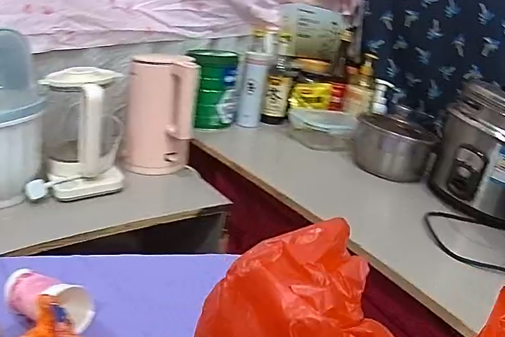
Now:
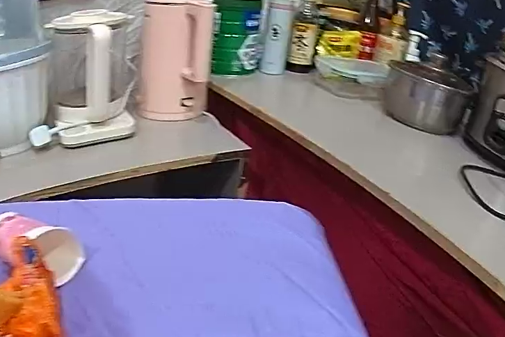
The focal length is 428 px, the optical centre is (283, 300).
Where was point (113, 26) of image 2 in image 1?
[103, 86]
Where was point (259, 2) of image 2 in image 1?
[235, 58]
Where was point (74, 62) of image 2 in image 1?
[62, 114]
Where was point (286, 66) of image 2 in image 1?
[261, 118]
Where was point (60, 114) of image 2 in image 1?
[54, 168]
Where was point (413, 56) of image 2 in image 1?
[380, 104]
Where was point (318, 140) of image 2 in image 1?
[294, 195]
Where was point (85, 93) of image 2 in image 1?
[77, 148]
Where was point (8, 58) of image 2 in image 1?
[7, 114]
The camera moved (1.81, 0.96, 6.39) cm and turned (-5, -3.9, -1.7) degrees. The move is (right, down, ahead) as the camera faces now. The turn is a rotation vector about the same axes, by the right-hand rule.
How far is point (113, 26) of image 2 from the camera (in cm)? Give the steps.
In image 1: (103, 86)
Lens distortion: too large to triangulate
Depth by eye ~ 55.4 cm
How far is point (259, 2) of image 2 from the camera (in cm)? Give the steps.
In image 1: (235, 58)
Lens distortion: too large to triangulate
Depth by eye ~ 77.1 cm
